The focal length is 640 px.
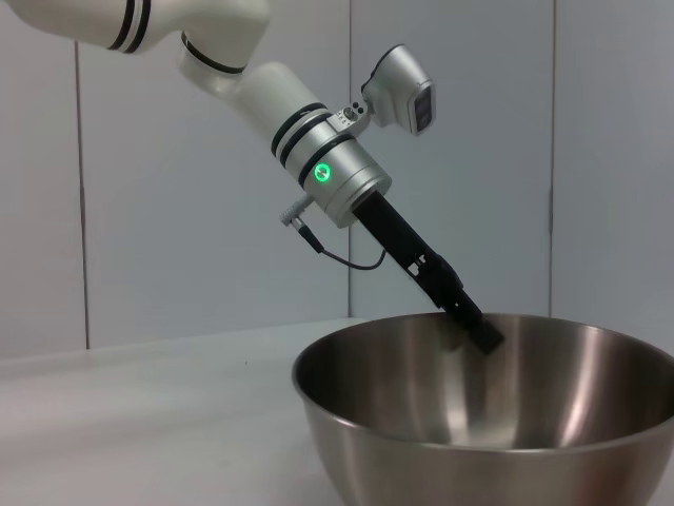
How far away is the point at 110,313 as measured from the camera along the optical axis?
85.7cm

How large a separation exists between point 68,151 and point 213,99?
20.4cm

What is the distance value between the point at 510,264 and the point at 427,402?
0.330m

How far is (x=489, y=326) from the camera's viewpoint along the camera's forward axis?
1.540 ft

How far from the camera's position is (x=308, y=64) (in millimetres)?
965

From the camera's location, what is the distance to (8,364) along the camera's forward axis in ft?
2.564

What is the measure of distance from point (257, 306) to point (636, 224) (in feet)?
1.790

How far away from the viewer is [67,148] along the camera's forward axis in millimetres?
814

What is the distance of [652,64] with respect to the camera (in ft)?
1.989

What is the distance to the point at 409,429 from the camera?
1.523 feet

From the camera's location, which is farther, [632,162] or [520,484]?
[632,162]

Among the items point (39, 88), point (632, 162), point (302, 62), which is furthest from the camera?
point (302, 62)

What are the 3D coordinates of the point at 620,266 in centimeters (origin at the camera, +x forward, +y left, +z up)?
(64.2, -27.6, -1.2)

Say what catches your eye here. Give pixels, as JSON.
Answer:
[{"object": "bowl", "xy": [495, 443]}]

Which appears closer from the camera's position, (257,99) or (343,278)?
(257,99)

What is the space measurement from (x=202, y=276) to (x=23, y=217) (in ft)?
0.788

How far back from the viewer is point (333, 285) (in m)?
1.024

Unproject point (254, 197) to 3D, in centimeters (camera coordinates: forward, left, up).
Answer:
(94.3, 13.3, 8.4)
